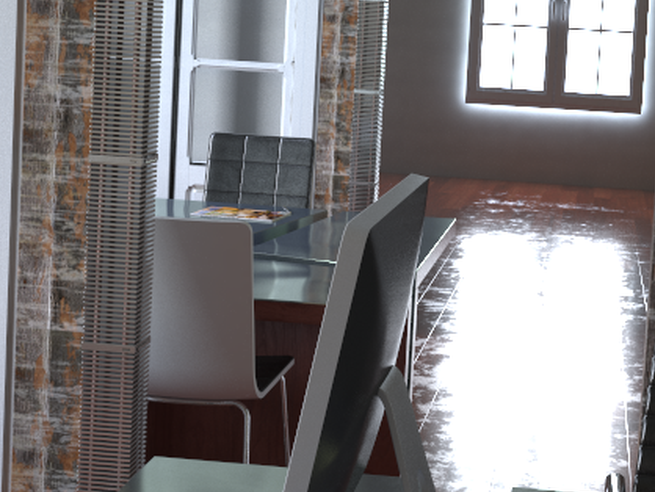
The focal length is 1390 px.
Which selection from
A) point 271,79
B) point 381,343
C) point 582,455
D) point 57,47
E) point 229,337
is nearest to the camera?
point 381,343

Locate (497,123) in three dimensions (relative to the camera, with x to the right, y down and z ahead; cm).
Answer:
(153, -111, 1242)

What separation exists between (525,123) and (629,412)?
294 inches

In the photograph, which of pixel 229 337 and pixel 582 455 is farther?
pixel 582 455

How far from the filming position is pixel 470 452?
463 cm

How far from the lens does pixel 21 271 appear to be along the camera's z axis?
303cm

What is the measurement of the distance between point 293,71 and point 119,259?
3.19 m

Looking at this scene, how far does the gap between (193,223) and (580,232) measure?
6.56 m

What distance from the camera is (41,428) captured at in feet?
10.1

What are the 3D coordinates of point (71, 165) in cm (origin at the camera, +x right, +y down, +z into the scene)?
(-53, -17, 297)

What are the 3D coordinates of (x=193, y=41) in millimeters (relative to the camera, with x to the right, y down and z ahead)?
(-582, -894, 6107)

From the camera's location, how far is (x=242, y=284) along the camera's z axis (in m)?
3.35

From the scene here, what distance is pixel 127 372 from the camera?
2990 millimetres

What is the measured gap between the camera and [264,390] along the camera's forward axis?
11.7 ft

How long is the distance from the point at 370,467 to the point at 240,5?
288 centimetres

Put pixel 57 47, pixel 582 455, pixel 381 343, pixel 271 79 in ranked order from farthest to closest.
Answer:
1. pixel 271 79
2. pixel 582 455
3. pixel 57 47
4. pixel 381 343

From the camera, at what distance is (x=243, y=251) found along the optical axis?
10.9 ft

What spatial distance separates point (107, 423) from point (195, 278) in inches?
18.6

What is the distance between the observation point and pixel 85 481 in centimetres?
304

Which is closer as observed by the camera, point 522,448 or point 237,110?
point 522,448

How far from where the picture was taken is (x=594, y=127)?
12255 millimetres

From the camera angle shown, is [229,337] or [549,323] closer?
[229,337]

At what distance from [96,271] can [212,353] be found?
53 cm
